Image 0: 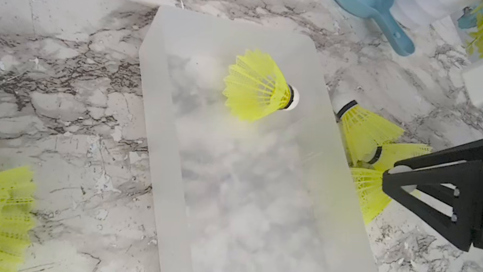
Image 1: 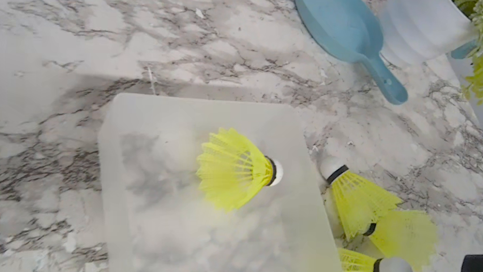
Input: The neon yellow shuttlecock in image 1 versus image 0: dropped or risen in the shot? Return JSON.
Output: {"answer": "dropped"}
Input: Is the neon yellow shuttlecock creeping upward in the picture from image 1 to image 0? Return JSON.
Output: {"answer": "yes"}
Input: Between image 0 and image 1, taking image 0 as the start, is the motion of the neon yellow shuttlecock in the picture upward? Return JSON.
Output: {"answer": "no"}
